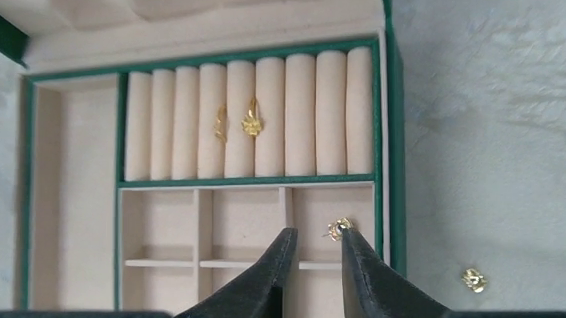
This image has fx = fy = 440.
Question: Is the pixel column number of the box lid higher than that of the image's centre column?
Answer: no

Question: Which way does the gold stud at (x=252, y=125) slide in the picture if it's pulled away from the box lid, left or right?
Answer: right

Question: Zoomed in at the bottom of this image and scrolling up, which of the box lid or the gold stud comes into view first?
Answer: the gold stud

